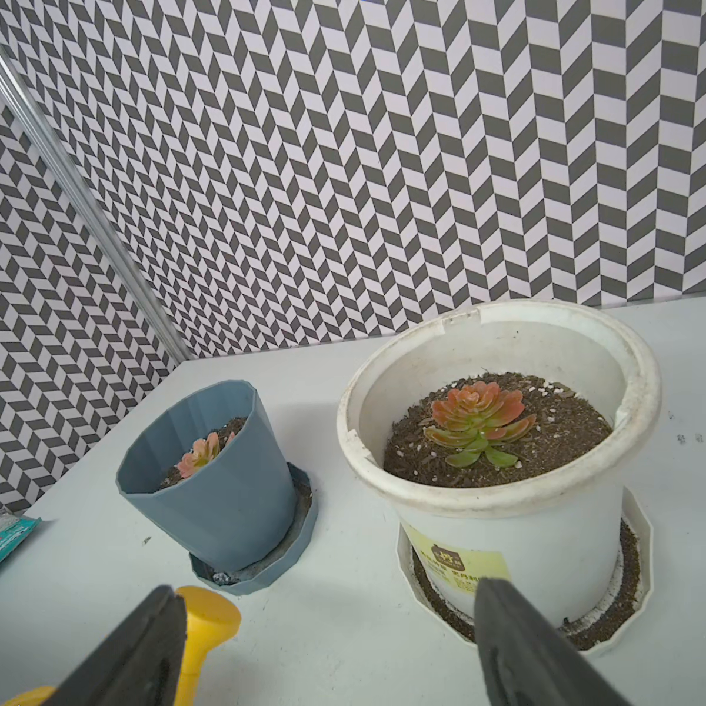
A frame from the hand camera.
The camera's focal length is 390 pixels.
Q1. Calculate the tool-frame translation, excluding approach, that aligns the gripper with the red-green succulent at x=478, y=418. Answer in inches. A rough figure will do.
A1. 4 in to the right / 2 in down.

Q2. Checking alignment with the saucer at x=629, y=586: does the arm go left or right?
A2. Right.

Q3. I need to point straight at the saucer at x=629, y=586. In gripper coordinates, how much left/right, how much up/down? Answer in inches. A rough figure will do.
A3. 8 in to the right / 5 in down.

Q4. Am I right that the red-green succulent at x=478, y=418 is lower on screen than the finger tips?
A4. No.

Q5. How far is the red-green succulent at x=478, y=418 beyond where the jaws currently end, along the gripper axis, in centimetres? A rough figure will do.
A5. Around 14 cm.

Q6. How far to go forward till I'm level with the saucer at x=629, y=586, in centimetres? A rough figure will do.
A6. Around 10 cm.

